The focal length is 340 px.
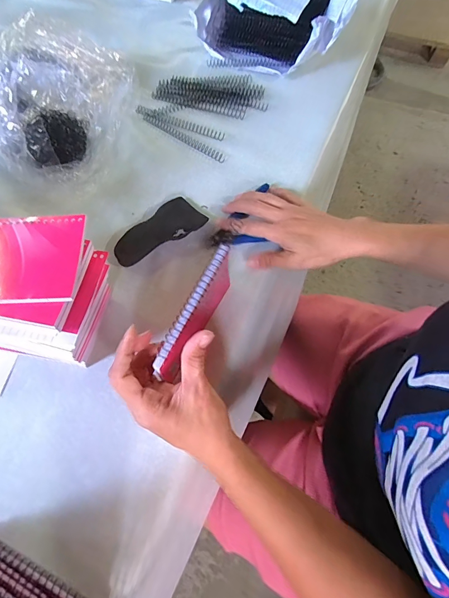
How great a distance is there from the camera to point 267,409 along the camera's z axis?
0.88 meters

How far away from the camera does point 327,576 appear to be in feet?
0.99

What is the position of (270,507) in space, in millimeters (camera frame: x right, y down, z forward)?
(33, 159, 307)

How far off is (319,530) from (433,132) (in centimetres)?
181.1

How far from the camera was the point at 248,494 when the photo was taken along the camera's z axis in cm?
30.7

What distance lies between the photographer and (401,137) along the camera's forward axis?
5.111 ft

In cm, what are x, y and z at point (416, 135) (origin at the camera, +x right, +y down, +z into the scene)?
(86.2, -75.2, 156.9)

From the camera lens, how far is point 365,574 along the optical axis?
0.30 metres

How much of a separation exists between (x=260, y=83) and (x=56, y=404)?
1.795ft

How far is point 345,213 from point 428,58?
114.5cm

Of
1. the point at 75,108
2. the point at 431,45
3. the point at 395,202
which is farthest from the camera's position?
the point at 431,45

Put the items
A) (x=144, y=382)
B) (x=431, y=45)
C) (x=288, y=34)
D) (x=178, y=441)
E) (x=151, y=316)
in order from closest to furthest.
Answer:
(x=178, y=441)
(x=144, y=382)
(x=151, y=316)
(x=288, y=34)
(x=431, y=45)

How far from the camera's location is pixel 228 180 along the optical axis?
1.515 ft

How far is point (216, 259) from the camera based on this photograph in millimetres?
326

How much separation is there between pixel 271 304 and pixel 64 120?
1.292ft

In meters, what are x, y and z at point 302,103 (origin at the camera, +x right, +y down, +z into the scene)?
(0.125, -0.318, 0.530)

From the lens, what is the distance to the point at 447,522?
244mm

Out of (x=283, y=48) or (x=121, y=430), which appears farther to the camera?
(x=283, y=48)

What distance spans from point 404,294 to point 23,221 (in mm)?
598

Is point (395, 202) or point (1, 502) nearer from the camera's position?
point (1, 502)

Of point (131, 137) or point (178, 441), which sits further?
point (131, 137)

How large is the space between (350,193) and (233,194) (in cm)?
111.9

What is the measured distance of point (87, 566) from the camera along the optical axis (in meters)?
0.31
